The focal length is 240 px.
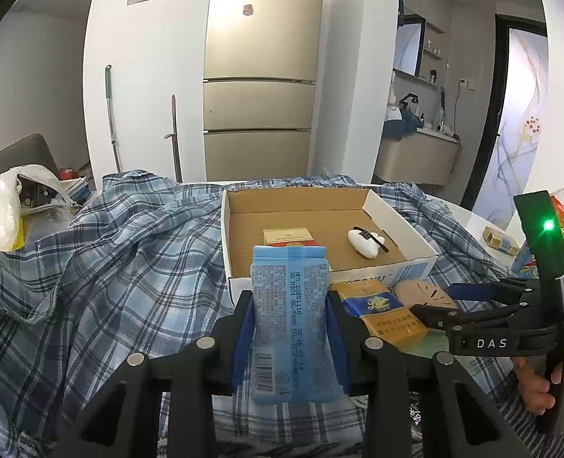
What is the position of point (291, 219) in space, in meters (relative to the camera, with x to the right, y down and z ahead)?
(0.014, -0.014, 0.356)

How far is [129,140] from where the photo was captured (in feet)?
4.332

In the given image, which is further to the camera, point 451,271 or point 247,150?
point 247,150

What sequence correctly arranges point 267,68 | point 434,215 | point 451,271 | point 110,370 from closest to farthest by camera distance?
point 110,370 < point 451,271 < point 434,215 < point 267,68

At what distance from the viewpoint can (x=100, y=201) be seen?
30.1cm

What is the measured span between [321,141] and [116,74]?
1.523 metres

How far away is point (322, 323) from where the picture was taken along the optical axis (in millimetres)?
105

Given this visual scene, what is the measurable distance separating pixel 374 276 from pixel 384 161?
1443 millimetres

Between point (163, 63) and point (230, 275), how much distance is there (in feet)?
5.200

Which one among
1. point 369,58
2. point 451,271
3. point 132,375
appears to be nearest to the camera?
point 132,375

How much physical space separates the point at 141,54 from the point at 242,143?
3.286 feet

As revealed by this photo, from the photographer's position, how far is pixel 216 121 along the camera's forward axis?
3.277ft

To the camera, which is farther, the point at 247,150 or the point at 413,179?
the point at 413,179

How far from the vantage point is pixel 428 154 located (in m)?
1.403

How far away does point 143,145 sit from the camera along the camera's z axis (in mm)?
1374

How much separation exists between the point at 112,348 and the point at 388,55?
1579 millimetres

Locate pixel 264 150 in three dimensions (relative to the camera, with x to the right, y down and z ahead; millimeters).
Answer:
(-86, -382, 1123)

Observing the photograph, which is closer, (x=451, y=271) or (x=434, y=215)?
(x=451, y=271)

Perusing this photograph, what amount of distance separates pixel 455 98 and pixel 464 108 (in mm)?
137

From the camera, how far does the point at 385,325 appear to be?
0.159m

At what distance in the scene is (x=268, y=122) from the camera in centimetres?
105.6

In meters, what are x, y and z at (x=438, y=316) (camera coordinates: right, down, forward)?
(0.121, 0.067, 0.149)

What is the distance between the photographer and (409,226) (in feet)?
0.964
